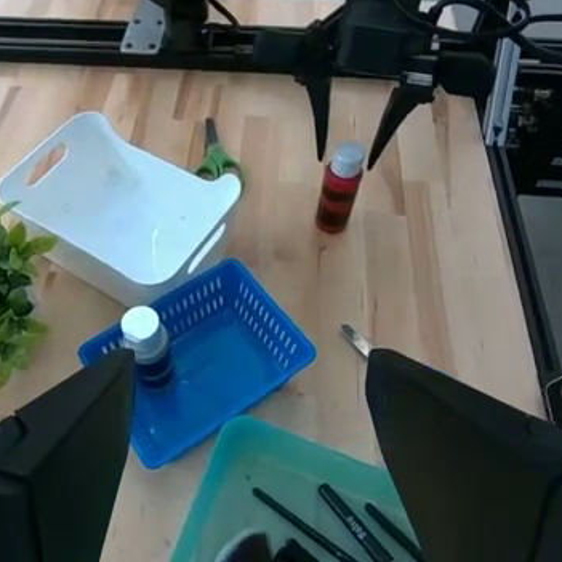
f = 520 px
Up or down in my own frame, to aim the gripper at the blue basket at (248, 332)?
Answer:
down
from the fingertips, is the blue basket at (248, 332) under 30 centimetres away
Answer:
no
